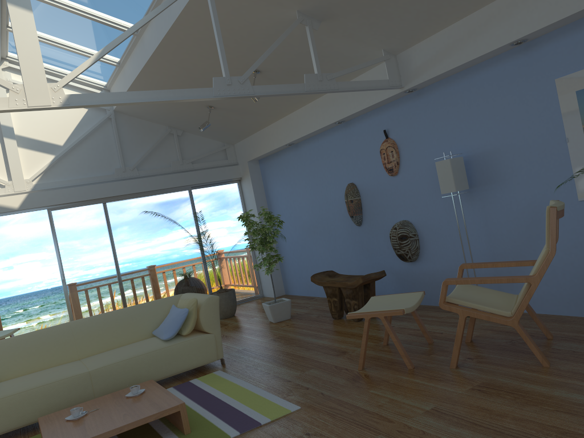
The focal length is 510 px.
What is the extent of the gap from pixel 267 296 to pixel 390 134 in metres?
3.85

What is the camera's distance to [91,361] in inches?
170

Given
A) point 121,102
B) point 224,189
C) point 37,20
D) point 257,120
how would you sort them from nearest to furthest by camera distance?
point 121,102
point 37,20
point 257,120
point 224,189

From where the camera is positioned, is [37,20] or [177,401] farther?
[37,20]

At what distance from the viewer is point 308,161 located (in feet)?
22.6

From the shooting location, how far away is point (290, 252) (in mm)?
7764

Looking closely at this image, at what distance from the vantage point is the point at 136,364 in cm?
423

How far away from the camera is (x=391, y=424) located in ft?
9.13

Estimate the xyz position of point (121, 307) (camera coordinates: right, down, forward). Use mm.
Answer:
(-2436, 1265, 7214)

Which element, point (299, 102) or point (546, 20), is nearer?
point (546, 20)

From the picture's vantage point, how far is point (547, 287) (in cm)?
418

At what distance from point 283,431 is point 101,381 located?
1.86 metres

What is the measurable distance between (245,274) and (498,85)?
5.15 metres

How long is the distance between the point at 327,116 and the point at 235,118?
1644 millimetres

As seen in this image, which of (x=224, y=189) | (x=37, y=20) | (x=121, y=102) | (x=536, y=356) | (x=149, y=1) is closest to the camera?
(x=536, y=356)

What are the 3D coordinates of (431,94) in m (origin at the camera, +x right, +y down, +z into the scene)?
(1.34, -1.20, 4.87)

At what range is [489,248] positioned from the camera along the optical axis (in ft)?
15.1

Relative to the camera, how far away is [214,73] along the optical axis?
578 centimetres

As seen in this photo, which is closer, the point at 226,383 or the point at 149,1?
the point at 226,383

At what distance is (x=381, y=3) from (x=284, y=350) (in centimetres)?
316

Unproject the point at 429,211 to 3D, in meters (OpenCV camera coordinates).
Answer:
(1.40, -0.08, 5.16)

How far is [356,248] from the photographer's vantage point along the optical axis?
6309mm

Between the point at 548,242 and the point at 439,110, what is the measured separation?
6.82ft
